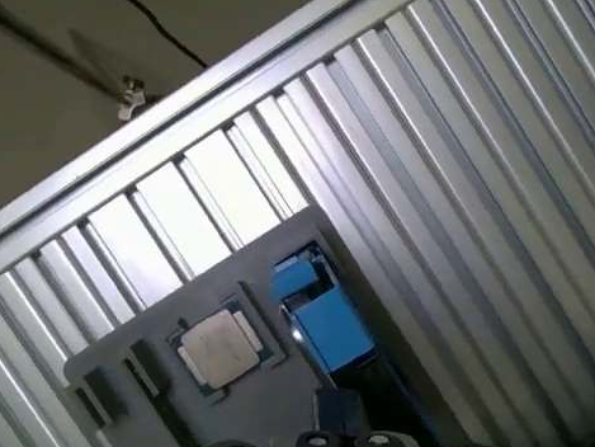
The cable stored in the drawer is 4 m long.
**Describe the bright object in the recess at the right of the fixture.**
A blue block-shaped part

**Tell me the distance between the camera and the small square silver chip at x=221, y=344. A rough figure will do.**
roughly 12 inches

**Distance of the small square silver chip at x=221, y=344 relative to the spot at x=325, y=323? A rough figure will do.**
roughly 6 inches

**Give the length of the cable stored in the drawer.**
The cable stored in the drawer is 4 m long.

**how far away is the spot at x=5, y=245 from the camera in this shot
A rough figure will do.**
roughly 13 inches

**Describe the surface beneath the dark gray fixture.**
Ridged silver metal

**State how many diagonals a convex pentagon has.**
A convex pentagon has five diagonals.

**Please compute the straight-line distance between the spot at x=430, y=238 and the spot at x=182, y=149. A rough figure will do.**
roughly 7 inches

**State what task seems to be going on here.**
Handling computer parts

